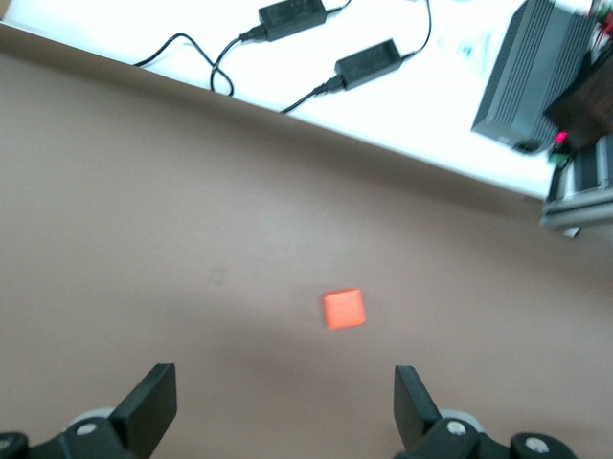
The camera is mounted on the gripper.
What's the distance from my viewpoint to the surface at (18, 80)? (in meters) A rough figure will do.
0.58 m.

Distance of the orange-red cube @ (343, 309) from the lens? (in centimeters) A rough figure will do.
54 cm.

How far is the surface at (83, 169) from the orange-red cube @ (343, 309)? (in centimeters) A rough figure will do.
45 cm or so.

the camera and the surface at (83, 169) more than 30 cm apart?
Yes

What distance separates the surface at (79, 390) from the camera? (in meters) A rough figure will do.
0.55 m, roughly.

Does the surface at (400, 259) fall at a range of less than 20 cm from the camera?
No

